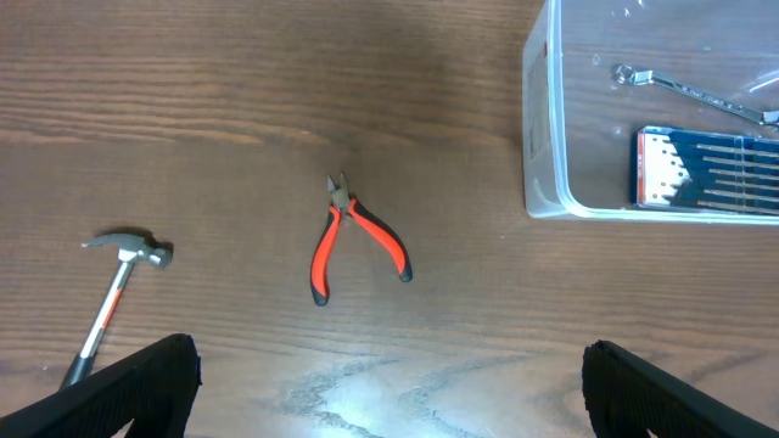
Can you tell me if the container @ (701, 40) is right or left of the hammer @ (136, 247) in this shot?
Right.
For reaching the container @ (701, 40), does the hammer @ (136, 247) go up or down in the picture?
Up.
